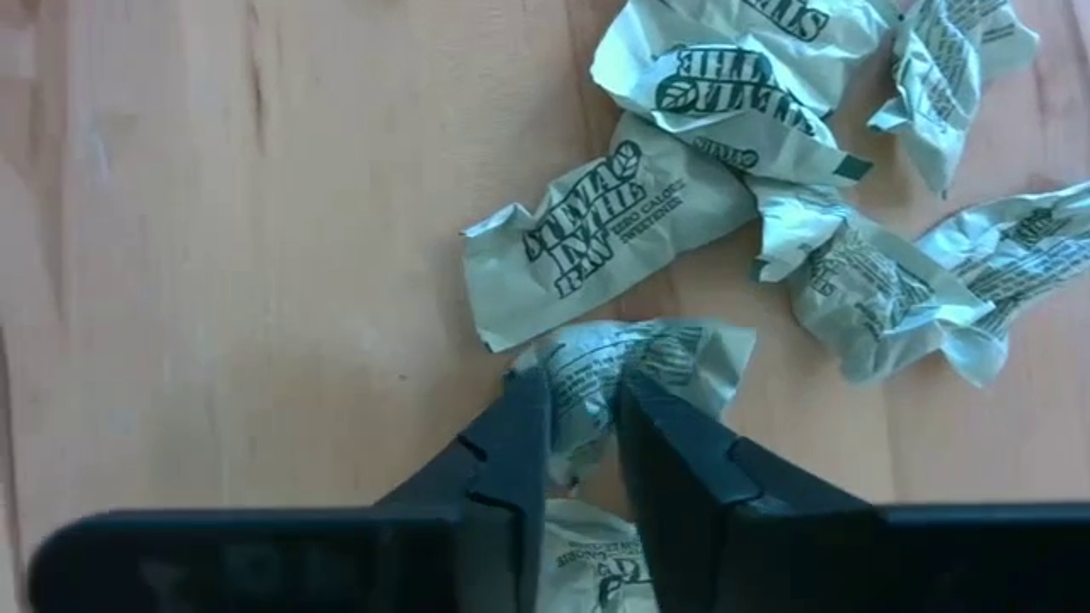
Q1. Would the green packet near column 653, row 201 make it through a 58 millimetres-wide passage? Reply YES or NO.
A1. YES

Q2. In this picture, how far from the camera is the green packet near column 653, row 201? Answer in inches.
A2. about 4.3 inches

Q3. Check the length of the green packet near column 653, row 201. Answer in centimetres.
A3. about 5.3 centimetres

